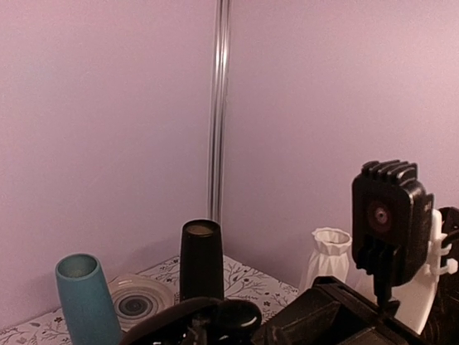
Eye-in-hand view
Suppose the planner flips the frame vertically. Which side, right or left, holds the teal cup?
left

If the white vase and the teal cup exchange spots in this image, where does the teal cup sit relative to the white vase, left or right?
right

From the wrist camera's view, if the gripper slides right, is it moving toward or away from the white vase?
toward

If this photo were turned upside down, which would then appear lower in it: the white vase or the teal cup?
the white vase

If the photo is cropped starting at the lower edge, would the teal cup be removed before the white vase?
yes

